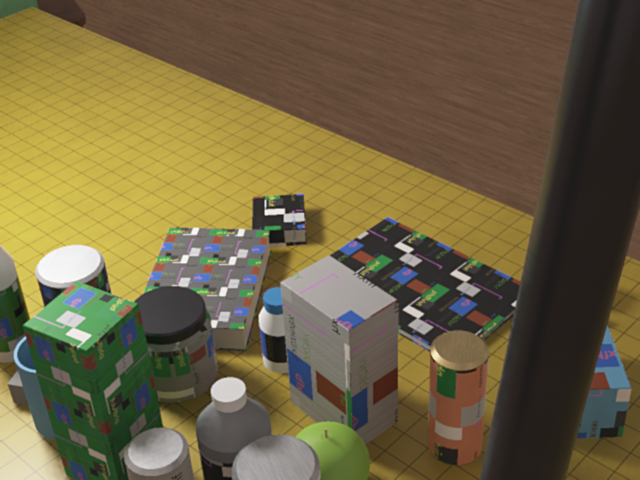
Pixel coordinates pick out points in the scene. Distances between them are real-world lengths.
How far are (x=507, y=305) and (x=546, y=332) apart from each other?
0.623 metres

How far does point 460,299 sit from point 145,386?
40.4 centimetres

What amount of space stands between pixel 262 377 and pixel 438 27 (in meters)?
2.562

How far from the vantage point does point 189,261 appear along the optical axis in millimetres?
1193

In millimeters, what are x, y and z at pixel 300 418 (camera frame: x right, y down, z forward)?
(-20, 184, 1020)

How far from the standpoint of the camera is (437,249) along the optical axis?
1229 mm

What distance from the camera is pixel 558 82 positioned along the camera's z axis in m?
3.059

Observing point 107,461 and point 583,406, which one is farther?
point 107,461

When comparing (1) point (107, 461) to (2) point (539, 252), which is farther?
(1) point (107, 461)

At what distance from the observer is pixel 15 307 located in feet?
3.541

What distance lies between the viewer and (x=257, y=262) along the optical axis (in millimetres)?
1185

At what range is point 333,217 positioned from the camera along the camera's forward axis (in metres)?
1.313

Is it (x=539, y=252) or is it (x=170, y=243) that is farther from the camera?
(x=170, y=243)

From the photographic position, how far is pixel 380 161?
4.666 feet

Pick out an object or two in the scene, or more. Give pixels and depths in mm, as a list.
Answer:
- box [280, 218]: 1267 mm

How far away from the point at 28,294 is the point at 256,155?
40.6cm

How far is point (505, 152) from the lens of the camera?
2738 mm

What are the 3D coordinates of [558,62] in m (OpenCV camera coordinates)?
(0.764, -0.569, 3.170)
